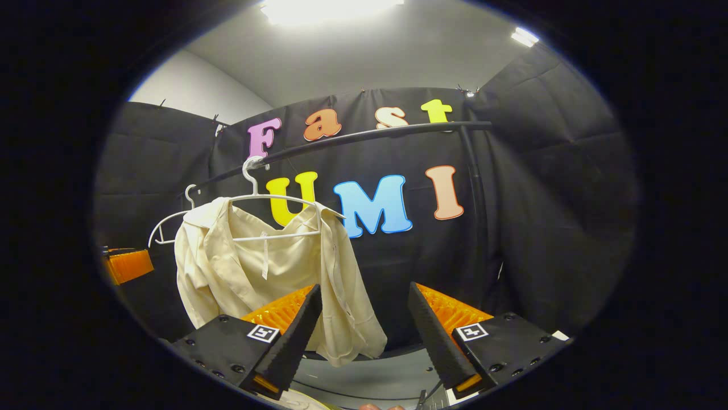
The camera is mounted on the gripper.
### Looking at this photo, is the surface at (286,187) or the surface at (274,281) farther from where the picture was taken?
My answer is the surface at (286,187).

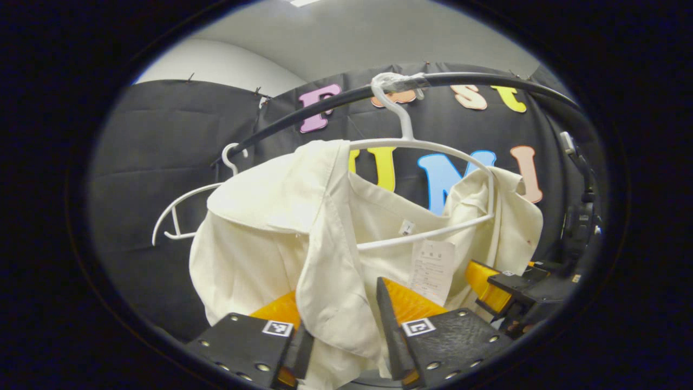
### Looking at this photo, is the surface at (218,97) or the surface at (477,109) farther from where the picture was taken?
My answer is the surface at (218,97).

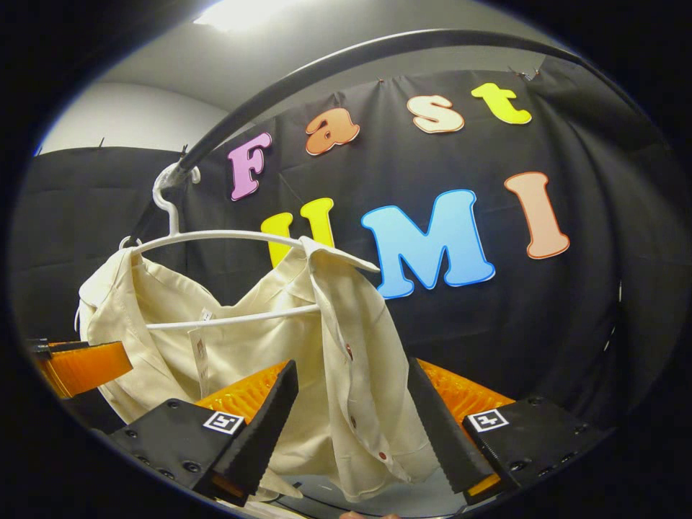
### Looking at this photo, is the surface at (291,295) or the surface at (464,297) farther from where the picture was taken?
My answer is the surface at (464,297).

